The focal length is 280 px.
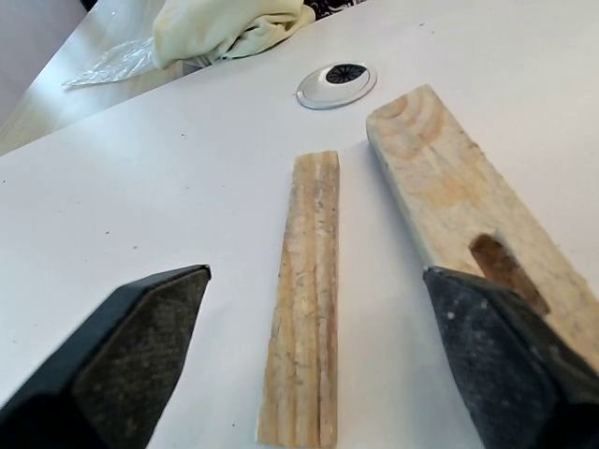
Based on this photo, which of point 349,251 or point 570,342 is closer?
point 570,342

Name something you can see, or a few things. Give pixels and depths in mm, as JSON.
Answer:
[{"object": "leg", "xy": [458, 224], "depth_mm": 107}, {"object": "crossbar", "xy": [305, 291], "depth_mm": 114}]

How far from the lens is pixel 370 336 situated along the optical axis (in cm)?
10.8

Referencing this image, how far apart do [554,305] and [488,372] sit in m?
0.041

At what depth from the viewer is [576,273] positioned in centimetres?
8.9

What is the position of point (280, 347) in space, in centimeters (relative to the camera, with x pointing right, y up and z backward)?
(-1.0, -3.8, -10.5)

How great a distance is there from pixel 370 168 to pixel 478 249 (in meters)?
0.075

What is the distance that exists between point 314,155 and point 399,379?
0.115 metres

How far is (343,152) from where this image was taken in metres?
0.168

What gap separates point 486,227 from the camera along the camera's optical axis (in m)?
0.104

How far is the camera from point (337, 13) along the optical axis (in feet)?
0.900

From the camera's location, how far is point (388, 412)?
9.3 centimetres

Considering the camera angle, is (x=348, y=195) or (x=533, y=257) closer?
(x=533, y=257)

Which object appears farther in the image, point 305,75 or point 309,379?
point 305,75

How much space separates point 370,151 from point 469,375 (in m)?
0.128

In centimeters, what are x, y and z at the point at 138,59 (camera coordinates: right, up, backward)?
(-21.9, 24.2, -36.7)

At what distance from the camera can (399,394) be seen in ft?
0.312

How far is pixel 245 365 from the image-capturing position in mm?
113
